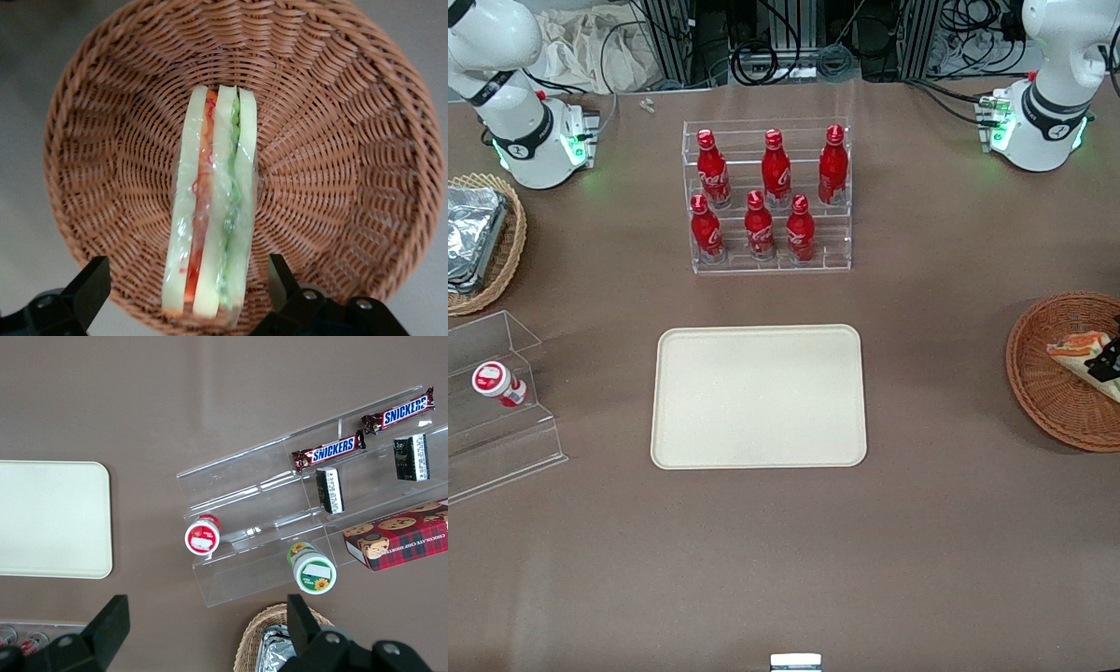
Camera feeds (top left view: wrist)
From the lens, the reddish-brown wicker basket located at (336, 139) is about 0.218 m away.
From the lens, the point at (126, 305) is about 0.245 m away.
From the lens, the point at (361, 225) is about 0.226 m away.
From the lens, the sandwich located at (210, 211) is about 0.162 m away.
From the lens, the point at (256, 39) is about 0.199 m away.
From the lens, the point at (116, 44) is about 0.186 m away.
